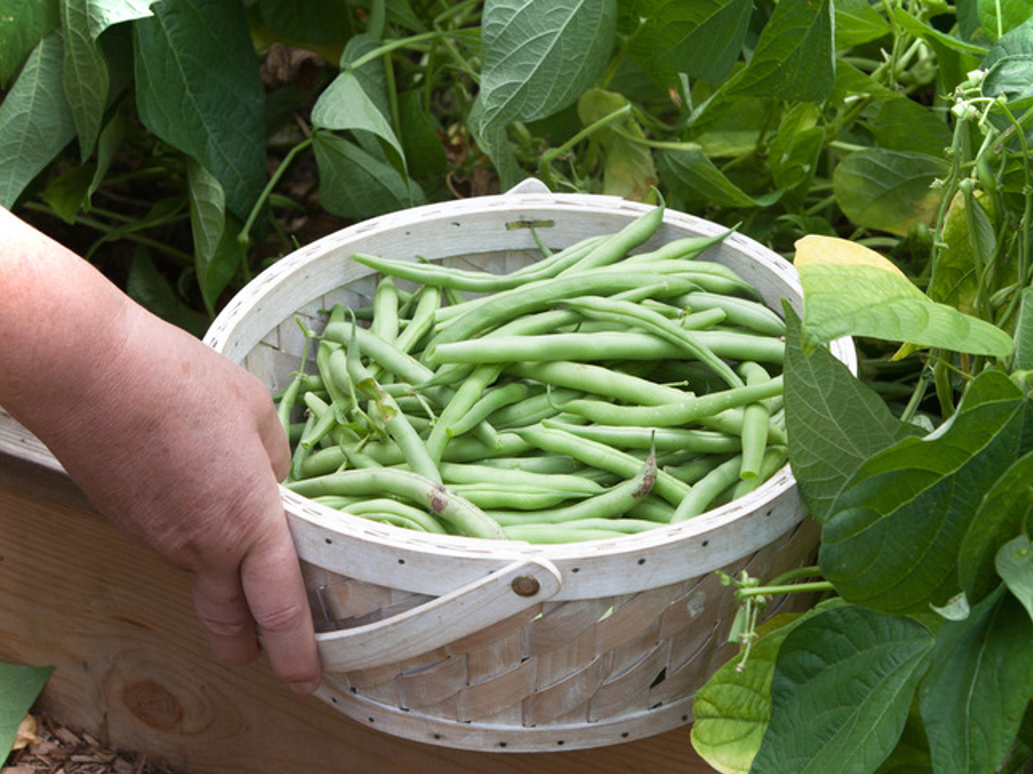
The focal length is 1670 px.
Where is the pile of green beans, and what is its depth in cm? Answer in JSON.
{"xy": [541, 395], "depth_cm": 73.0}
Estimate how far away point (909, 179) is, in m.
0.811
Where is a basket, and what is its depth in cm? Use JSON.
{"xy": [512, 594], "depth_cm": 61.0}
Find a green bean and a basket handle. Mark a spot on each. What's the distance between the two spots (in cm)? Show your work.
Green bean: at (603, 347), depth ≈ 72.5 cm
Basket handle: at (442, 619), depth ≈ 61.9 cm
Gap across the image ≈ 12.2 cm
Depth gap = 72.5 − 61.9 = 10.6 cm
Total distance = √(gap across the image² + depth gap²) = √(12.2² + 10.6²) = 16.2 cm
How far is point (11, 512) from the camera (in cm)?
80.2
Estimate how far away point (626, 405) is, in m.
0.731
